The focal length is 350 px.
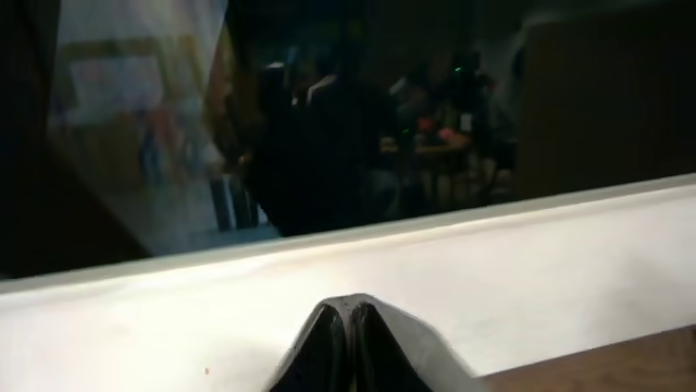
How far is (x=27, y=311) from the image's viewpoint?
52.4 cm

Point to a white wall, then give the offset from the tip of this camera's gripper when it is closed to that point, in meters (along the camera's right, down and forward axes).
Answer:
(522, 273), offset (0.345, 0.121, 0.607)

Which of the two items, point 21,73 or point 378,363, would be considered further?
point 21,73

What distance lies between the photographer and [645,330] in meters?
0.846

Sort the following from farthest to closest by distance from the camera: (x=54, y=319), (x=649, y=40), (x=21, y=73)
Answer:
(x=649, y=40) → (x=54, y=319) → (x=21, y=73)

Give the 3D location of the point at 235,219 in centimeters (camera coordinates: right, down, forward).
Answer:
(-18.6, 3.7, 57.2)

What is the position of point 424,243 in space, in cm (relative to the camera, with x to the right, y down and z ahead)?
(13.2, 8.3, 63.1)

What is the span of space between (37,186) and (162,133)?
191 mm

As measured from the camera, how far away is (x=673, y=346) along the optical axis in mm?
816

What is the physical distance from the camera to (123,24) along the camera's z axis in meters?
0.460

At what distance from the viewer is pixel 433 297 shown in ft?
2.212

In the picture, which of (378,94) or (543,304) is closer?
(378,94)

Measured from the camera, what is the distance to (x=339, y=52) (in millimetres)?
529

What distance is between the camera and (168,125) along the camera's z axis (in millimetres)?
510

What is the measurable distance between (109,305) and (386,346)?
0.631 metres

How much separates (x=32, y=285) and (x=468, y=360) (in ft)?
2.600

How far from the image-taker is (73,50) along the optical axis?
1.499ft

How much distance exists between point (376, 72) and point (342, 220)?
24.9 centimetres
